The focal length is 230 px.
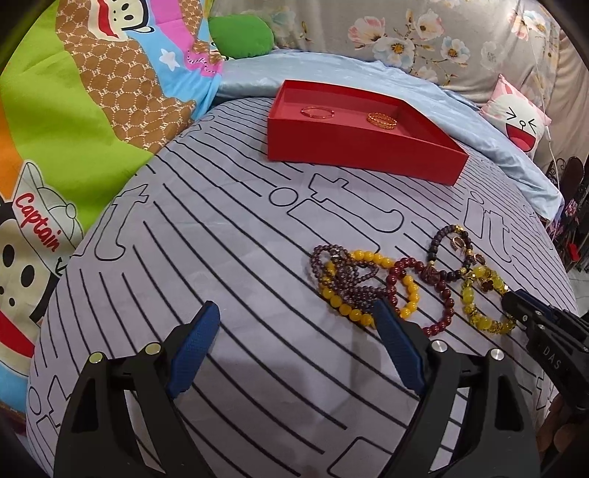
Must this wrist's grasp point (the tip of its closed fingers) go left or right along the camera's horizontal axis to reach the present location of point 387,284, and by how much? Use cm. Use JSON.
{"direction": "right", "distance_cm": 6.2}

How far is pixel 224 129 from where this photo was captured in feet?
0.922

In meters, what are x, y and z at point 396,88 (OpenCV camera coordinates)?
(0.301, -0.446, 0.512)

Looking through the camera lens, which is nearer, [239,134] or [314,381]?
[314,381]

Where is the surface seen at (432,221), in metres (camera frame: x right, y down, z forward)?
(0.134, -0.017, 0.191)

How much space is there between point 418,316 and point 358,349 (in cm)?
5.0

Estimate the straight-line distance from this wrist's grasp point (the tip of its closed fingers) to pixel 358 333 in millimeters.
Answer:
45

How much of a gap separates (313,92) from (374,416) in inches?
18.16

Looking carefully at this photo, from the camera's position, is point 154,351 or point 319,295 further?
point 319,295

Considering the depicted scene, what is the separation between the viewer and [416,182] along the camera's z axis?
0.230 metres

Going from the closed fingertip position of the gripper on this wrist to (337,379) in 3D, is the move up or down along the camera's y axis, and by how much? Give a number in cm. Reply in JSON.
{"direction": "down", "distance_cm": 4.2}

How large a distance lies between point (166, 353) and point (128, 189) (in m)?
0.200

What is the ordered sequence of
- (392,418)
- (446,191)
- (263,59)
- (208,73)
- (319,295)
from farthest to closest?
1. (263,59)
2. (208,73)
3. (446,191)
4. (319,295)
5. (392,418)

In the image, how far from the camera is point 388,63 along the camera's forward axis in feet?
2.729

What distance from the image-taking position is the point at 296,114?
33.4 cm

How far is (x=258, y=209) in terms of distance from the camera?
0.182 metres

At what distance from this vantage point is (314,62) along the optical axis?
2.225ft

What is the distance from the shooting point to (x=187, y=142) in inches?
9.98

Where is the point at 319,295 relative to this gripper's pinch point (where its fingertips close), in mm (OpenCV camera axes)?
(16, 0, 8)

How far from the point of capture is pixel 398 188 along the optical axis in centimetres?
21.8

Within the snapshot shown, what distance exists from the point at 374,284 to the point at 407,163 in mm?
154

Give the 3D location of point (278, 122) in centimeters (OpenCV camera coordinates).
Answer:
(-1.5, -11.0, 19.5)

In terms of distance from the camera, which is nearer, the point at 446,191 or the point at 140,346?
the point at 140,346

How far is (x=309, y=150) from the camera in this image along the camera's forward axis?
8.63 inches

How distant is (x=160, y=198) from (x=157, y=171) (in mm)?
51

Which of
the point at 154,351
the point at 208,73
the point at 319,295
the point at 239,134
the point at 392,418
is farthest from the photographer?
the point at 208,73

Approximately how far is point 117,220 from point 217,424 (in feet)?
0.608
